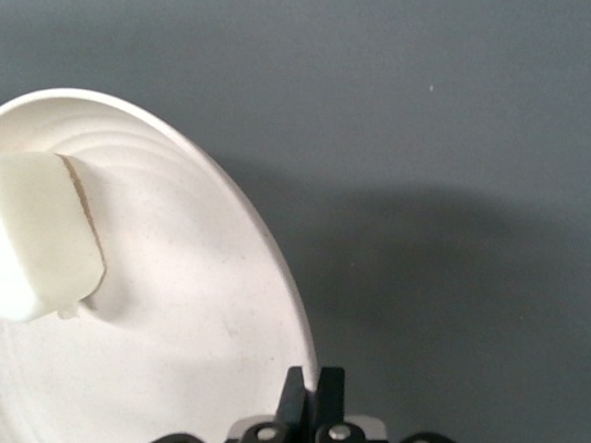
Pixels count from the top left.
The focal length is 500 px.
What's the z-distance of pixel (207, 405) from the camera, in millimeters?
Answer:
about 190 millimeters
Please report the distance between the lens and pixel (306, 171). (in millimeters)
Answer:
about 341 millimeters
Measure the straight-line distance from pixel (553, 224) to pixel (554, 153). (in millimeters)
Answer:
about 40 millimeters
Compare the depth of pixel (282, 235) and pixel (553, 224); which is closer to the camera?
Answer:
pixel (553, 224)
